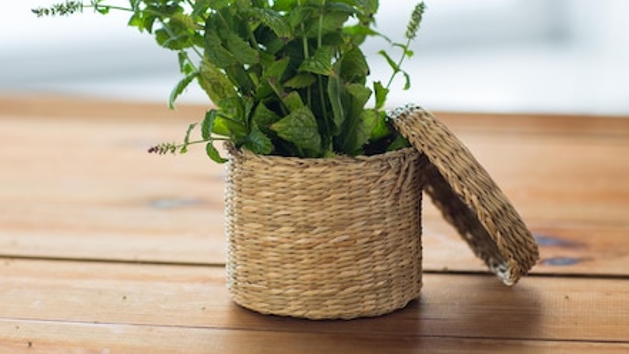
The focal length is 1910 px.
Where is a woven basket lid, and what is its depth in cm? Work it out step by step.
Pixel: (469, 196)
Edge pixels: (404, 107), (525, 273)
Span in pixels = sqrt((525 - 404)^2 + (273 - 107)^2) = 205 px
Physical span ≈ 11.1 cm
Distance = focal length * physical span / span in pixels = 1910 * 11.1 / 205 = 103.4 cm
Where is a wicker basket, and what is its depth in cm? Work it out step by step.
Pixel: (324, 233)
Edge pixels: (227, 234), (420, 233)
Span in pixels = sqrt((420 - 227)^2 + (234 - 233)^2) = 193 px
Physical span ≈ 10.4 cm
Distance = focal length * physical span / span in pixels = 1910 * 10.4 / 193 = 102.9 cm
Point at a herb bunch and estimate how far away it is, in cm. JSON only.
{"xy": [261, 19], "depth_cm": 100.2}
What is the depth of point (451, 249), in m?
1.179
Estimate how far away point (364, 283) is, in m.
1.037
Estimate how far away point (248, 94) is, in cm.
104.6
